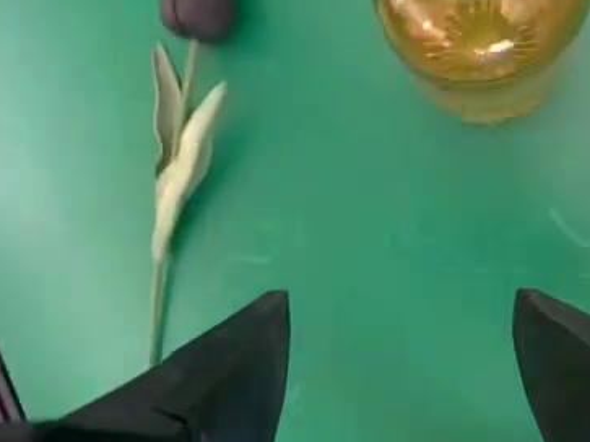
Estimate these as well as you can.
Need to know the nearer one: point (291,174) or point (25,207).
Point (291,174).
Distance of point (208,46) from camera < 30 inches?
Yes.
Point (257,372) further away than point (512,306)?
No.
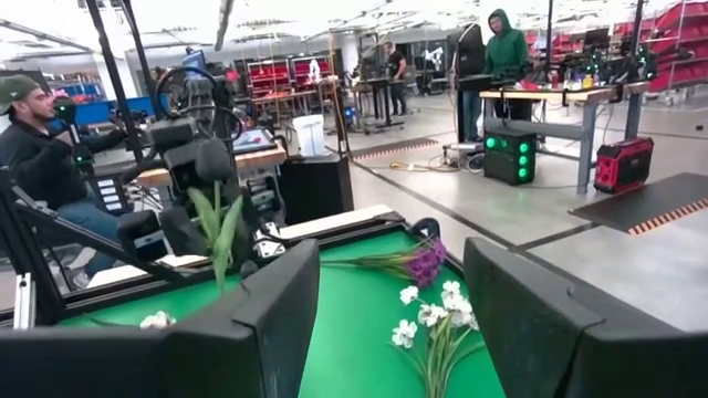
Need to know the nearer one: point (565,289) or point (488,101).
Point (565,289).
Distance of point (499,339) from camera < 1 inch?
No.
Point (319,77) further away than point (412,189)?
Yes.
